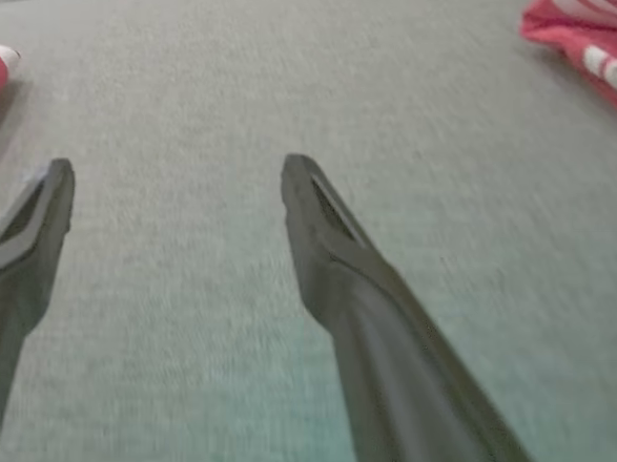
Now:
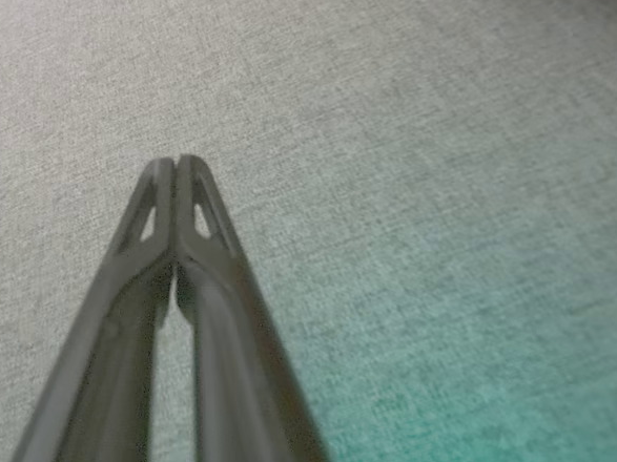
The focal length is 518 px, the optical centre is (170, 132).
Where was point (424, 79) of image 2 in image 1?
[529, 283]
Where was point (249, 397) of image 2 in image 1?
on the gripper
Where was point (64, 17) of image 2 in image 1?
[161, 63]
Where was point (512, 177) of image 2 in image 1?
[600, 419]
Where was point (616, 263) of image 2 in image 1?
out of view
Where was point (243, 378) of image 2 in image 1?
on the gripper
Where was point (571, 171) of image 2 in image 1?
out of view
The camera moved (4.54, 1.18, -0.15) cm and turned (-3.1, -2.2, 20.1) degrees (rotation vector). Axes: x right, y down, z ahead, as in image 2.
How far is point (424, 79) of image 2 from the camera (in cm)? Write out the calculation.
Same point in image 1: (529, 283)
Lens distortion: small
Without the rotation = (529, 283) rotated by (3.1, 2.2, -20.1) degrees = (582, 120)
Shift in x = 582 - 424 = 158 px
Pixels from centre = 582 - 170 = 412 px
Depth = (focal length * move right - pixels from centre * move ahead) / shift = (518 * 4.54 - 412 * (-0.15)) / 158 = (2351.72 - (-61.8)) / 158 = 2413.52 / 158 = 15.3 cm
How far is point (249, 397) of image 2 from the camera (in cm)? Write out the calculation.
Same point in image 1: it moves with the camera, so can't triangulate
Estimated depth ≈ 5.6 cm
